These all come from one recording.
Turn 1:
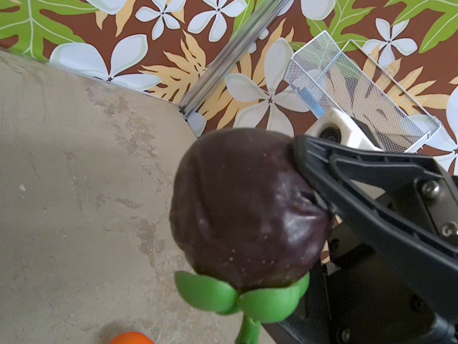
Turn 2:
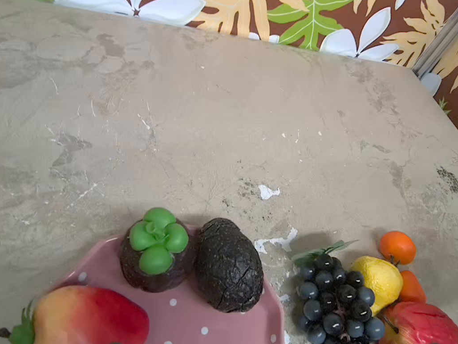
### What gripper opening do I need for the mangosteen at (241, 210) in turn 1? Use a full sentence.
A gripper closing on the mangosteen at (241, 210) in turn 1 needs an opening of about 4.7 centimetres.

